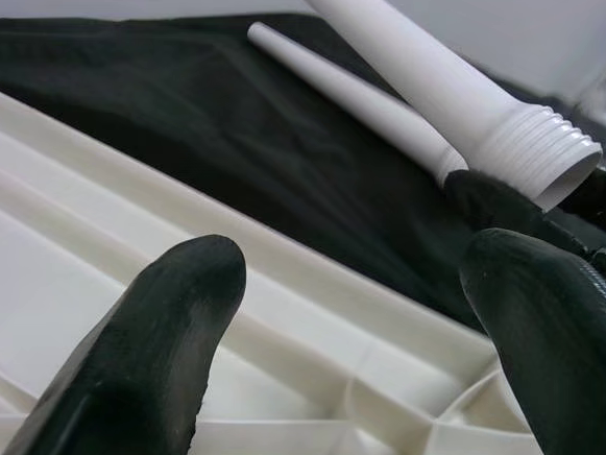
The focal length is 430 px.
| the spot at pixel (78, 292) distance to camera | 20.7 centimetres |
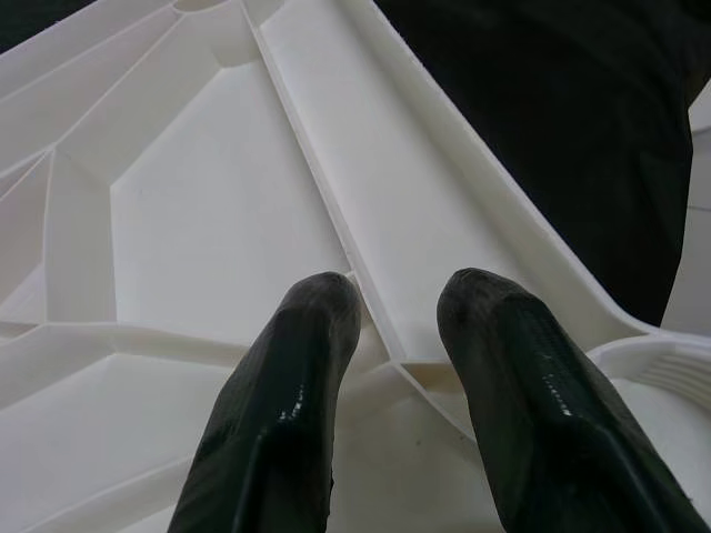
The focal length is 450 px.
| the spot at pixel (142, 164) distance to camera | 19.6 centimetres |
